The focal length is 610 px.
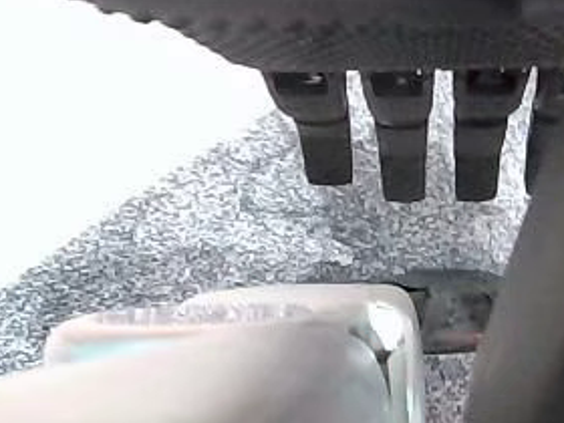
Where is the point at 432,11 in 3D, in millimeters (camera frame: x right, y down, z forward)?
(16, -21, 64)

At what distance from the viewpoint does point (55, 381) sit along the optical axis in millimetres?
105

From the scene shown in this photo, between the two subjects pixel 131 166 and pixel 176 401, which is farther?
pixel 131 166

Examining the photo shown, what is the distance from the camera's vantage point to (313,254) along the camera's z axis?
1.583 feet

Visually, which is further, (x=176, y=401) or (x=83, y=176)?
(x=83, y=176)

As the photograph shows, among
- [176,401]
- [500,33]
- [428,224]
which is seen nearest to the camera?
[500,33]

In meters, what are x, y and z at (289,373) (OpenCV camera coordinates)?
(0.002, 0.034, 0.133)

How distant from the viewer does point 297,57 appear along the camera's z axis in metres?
0.09

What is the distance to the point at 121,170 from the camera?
1.678ft

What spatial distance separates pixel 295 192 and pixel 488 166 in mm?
318

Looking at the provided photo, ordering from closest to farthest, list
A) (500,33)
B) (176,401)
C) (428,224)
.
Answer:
(500,33)
(176,401)
(428,224)

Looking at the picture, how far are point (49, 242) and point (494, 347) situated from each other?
19.10 inches

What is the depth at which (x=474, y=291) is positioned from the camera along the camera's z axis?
17.26 inches

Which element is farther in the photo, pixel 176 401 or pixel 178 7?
pixel 176 401

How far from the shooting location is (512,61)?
8.1 centimetres

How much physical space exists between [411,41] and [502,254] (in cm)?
41.3

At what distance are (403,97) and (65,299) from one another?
1.362 feet

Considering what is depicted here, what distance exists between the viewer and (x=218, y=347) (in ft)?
0.44

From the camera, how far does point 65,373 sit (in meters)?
0.11

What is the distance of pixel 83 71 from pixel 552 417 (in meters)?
0.51

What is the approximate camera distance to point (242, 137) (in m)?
0.50

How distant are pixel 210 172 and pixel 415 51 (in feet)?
1.39

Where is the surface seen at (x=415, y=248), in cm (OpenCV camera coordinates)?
(10.4, 2.8, 46.9)
